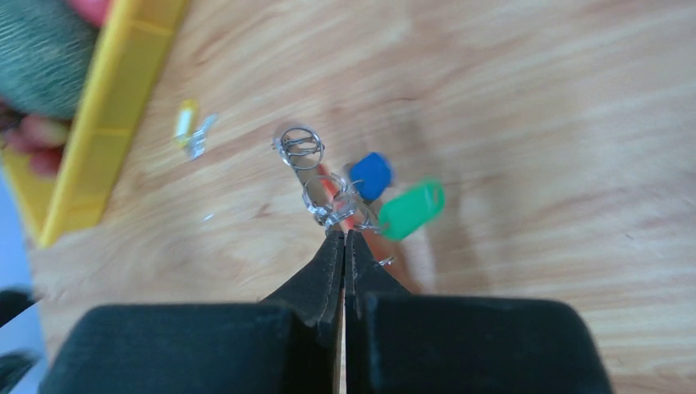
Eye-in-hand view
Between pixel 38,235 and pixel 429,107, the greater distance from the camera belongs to pixel 38,235.
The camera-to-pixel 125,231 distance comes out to 43.4 centimeters.
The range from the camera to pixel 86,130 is 34.2 centimeters.
